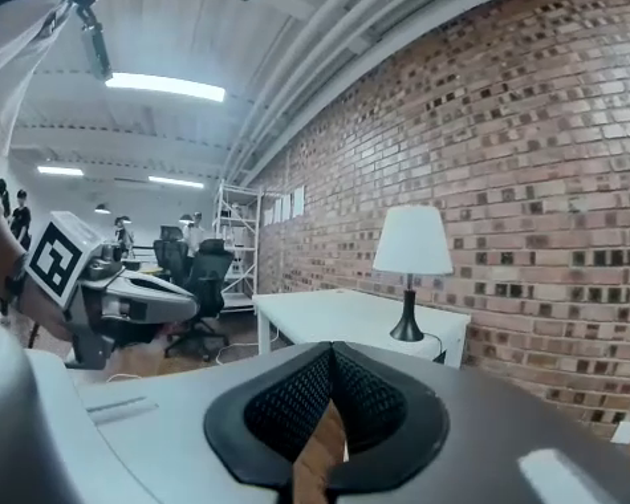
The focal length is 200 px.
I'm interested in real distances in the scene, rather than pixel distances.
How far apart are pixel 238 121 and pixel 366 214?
287.2cm

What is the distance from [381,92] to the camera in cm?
107.6

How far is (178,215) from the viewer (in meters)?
4.968

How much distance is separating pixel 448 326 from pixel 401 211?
424 millimetres

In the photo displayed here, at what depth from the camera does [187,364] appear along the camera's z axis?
146.6cm

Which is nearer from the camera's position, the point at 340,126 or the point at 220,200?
the point at 340,126

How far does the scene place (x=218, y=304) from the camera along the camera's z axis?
6.217 feet

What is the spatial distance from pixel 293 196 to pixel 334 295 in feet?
4.279

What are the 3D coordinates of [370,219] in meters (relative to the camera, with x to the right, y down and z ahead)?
(0.331, -0.194, 1.153)

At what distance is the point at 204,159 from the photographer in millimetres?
3856

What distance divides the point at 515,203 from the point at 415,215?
0.499 m

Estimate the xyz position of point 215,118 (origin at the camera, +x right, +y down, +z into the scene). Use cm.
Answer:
(-160.6, -208.0, 265.5)

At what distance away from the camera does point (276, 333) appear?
7.554 feet

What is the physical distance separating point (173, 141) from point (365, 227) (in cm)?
411.1

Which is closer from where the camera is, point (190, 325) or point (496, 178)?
point (496, 178)

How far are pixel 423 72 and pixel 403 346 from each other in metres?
1.365

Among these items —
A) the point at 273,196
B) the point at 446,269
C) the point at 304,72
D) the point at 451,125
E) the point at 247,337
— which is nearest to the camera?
the point at 446,269

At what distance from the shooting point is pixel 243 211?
11.111 ft

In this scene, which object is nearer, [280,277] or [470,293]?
[470,293]

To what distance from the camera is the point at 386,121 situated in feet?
3.430

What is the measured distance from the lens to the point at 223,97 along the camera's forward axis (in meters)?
1.518

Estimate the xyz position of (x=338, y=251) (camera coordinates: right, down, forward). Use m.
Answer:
(0.167, -0.004, 1.398)

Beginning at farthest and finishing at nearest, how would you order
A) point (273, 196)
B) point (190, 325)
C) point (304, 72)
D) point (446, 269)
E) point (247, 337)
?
point (273, 196)
point (247, 337)
point (190, 325)
point (304, 72)
point (446, 269)
